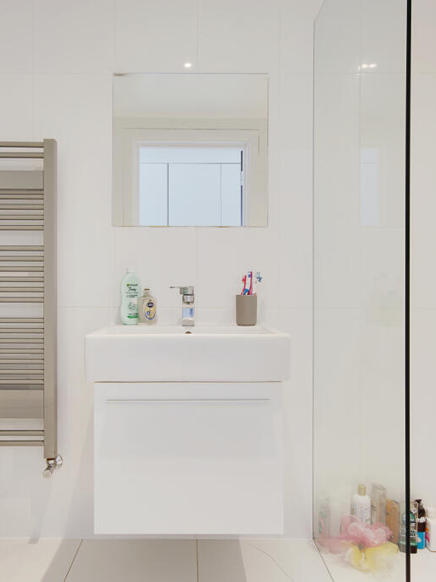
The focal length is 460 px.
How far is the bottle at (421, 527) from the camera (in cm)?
173.5
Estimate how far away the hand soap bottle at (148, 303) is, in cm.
170.5
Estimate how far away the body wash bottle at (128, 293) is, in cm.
172.5
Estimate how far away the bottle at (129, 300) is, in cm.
172.5
